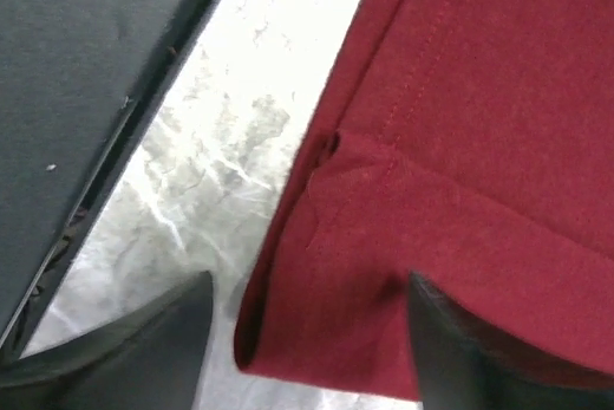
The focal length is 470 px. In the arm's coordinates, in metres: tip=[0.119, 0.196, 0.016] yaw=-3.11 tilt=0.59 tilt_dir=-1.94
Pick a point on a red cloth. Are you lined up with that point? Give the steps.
Red cloth: pixel (496, 149)
Going straight down, the gripper lands at: (304, 277)
Error right in the image ≈ 0.069 m
Error up in the image ≈ 0.039 m
Image right, in the arm's axes = (cos(yaw), sin(yaw)) = (cos(-3.11), sin(-3.11)) = (-1.000, -0.032)
Image up, in the arm's axes = (-sin(yaw), cos(yaw)) = (0.032, -1.000)
Move = error right × image right + error up × image up = 0.069 × (-1.000, -0.032) + 0.039 × (0.032, -1.000) = (-0.068, -0.041) m
Goal = tip + move = (0.119, 0.196) + (-0.068, -0.041) = (0.051, 0.155) m
Distance to move = √((-0.068)² + (-0.041)²) = 0.079 m
Lined up (within 0.02 m)? 0.079 ≥ 0.02, so no
